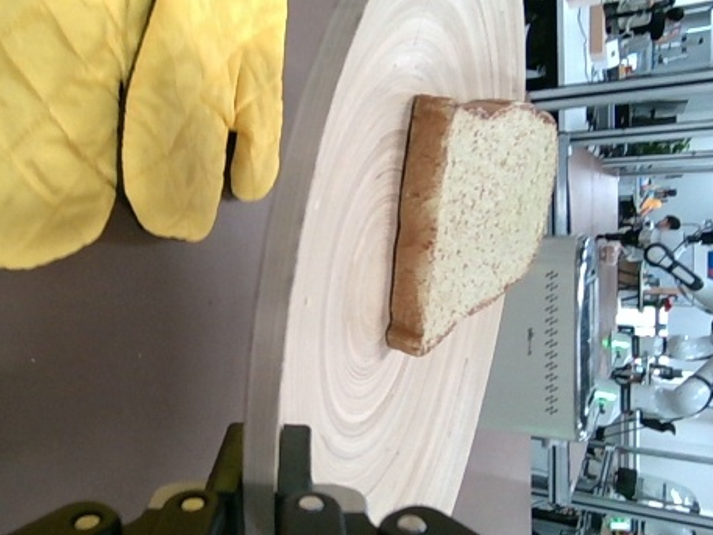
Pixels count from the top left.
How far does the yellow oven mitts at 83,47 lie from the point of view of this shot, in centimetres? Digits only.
27.5
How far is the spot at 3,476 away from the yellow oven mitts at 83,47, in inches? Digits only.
7.9
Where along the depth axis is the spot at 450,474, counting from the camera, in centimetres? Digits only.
33.2
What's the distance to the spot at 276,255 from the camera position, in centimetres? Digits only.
12.6
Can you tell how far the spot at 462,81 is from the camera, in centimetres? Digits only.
26.9
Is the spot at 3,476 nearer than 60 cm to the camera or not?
Yes.
